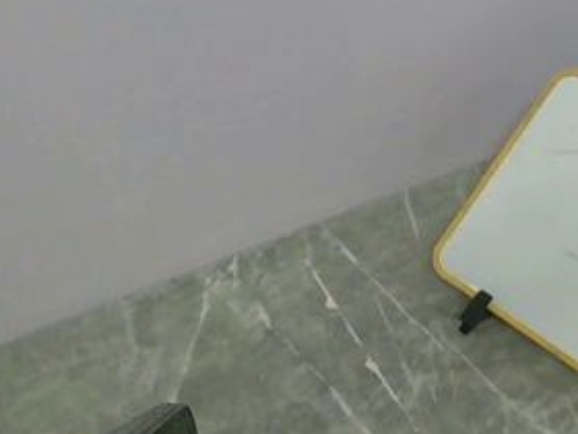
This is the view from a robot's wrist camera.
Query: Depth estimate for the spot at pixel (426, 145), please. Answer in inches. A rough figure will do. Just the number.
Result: 30
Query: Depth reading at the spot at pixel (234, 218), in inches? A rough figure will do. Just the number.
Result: 29
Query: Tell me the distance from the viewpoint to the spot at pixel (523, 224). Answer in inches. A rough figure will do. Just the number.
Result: 26
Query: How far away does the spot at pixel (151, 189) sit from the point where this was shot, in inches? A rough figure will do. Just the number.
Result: 26
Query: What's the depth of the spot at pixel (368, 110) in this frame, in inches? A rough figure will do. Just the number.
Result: 28
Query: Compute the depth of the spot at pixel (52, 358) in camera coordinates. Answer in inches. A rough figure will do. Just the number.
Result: 27
